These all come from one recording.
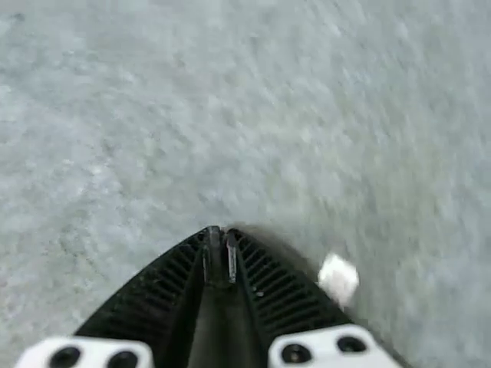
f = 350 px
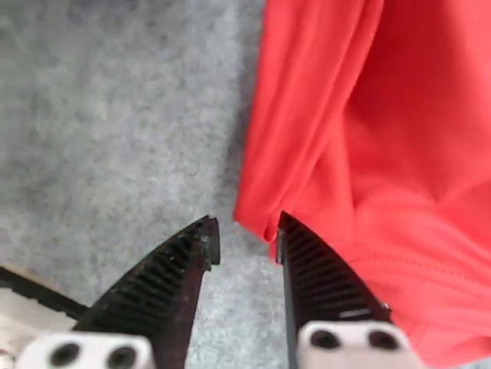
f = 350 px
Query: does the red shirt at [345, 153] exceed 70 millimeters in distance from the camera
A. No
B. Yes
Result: B. Yes
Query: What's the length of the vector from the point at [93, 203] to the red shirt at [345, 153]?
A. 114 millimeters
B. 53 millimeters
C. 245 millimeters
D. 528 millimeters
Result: A. 114 millimeters
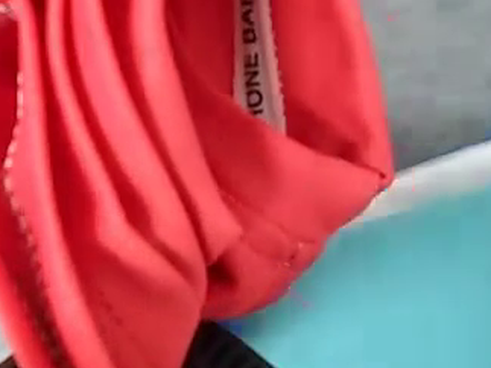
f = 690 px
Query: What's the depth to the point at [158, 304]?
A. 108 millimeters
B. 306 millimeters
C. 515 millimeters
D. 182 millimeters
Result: A. 108 millimeters
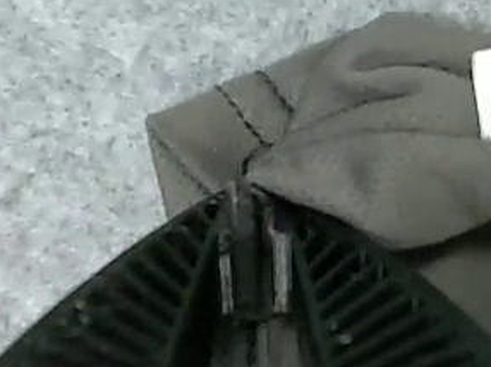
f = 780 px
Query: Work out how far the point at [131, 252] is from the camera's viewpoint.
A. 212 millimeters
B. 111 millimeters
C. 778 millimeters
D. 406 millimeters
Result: B. 111 millimeters
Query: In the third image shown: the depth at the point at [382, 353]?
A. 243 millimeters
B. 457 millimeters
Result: A. 243 millimeters
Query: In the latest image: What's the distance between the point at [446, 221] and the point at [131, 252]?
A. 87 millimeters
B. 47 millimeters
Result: B. 47 millimeters
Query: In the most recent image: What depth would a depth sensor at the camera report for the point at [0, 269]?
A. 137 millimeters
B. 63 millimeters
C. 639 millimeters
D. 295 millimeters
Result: A. 137 millimeters
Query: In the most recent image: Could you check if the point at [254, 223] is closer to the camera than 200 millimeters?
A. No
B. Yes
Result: B. Yes
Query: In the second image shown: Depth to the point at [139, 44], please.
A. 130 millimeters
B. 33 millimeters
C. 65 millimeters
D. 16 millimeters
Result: A. 130 millimeters
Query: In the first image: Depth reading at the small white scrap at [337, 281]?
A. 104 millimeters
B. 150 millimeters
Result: B. 150 millimeters
